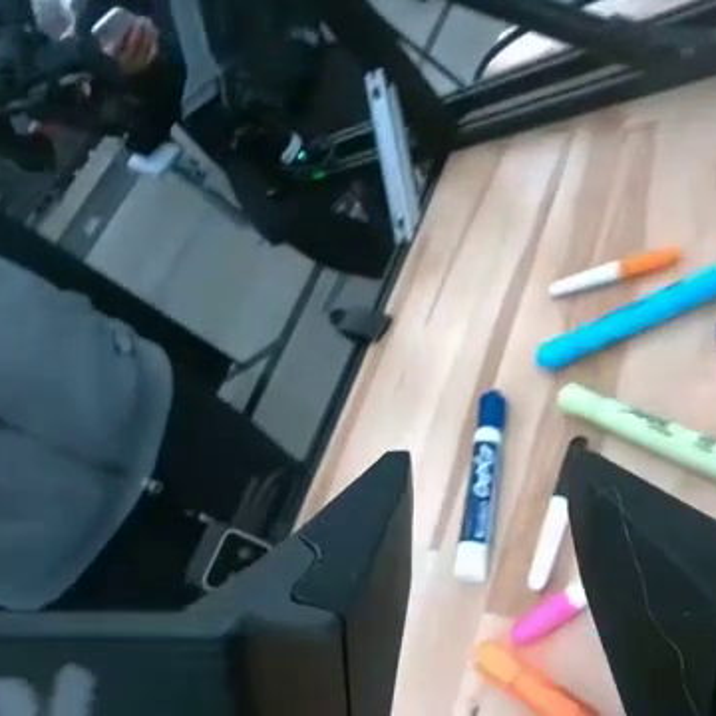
<question>Quick one: lateral offset from the jaws to the pink marker at [565, 605], in centimetres? Format: JSON Use signs: + is right.</question>
<answer>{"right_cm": 5.8}</answer>
<question>How far is the pink marker at [565, 605] from me, looking through this camera, in centimetres? Format: JSON</question>
<answer>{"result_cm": 32.4}</answer>
<question>on the wrist cam picture how far up or down is the pink marker at [565, 605] from where the fingers aim
Report lengths in centimetres. Format: JSON Positive means up.</question>
<answer>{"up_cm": -17.3}</answer>
